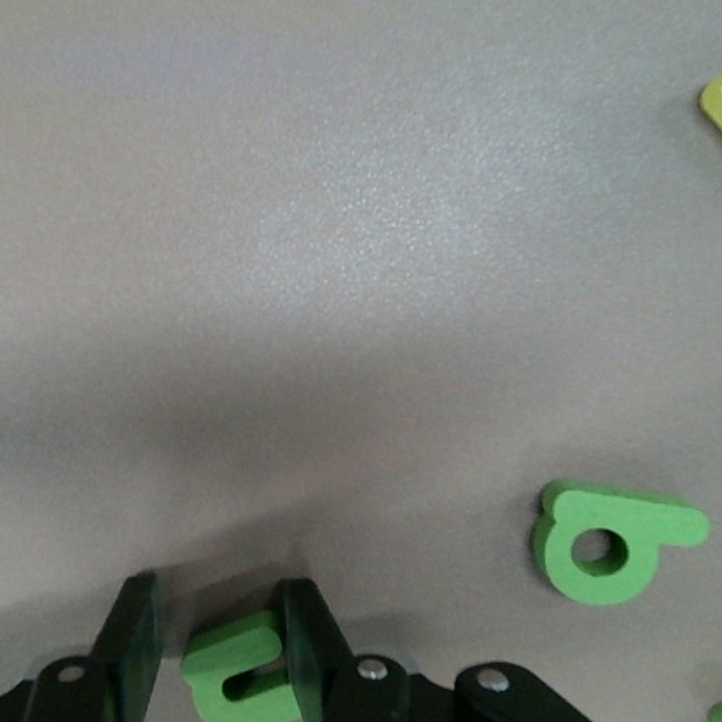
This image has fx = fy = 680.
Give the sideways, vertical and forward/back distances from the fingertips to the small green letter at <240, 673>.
0.4 centimeters to the right; 0.7 centimeters down; 1.3 centimeters back
